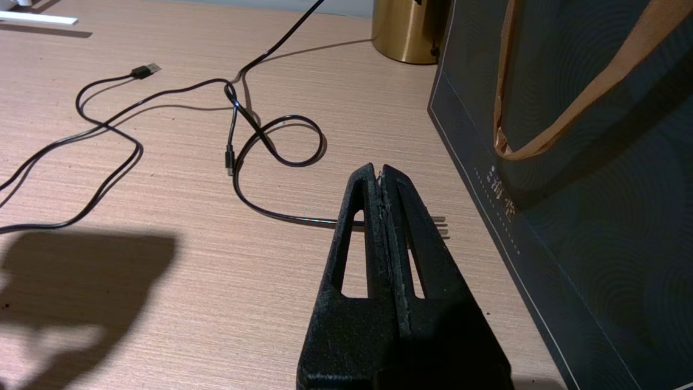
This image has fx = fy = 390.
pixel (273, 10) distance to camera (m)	0.608
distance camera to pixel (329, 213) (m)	0.354
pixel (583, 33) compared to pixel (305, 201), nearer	pixel (583, 33)
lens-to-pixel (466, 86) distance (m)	0.353
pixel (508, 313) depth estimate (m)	0.303
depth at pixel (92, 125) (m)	0.418
